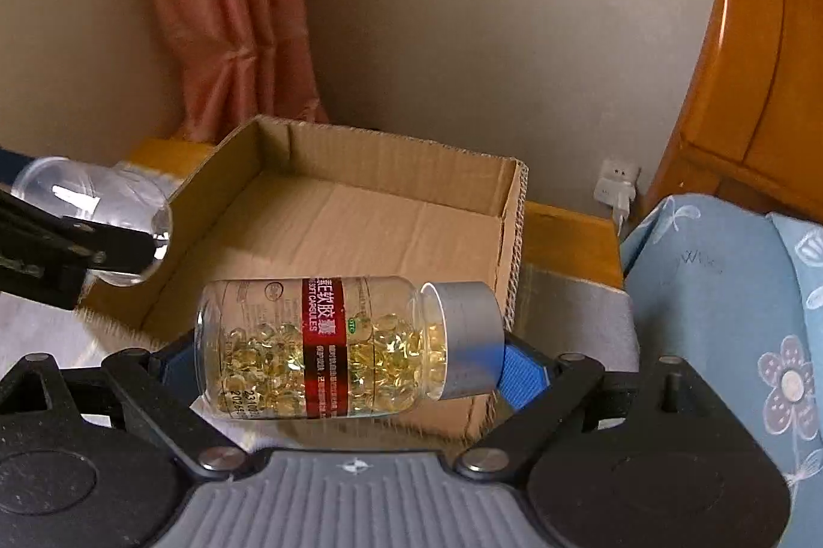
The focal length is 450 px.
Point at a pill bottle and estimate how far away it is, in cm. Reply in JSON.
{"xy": [315, 345], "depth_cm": 10.9}
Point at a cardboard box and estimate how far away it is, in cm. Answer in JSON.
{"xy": [285, 199], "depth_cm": 41.1}
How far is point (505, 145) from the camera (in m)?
0.928
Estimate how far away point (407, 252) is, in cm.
36.3
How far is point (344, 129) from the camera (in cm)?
39.0
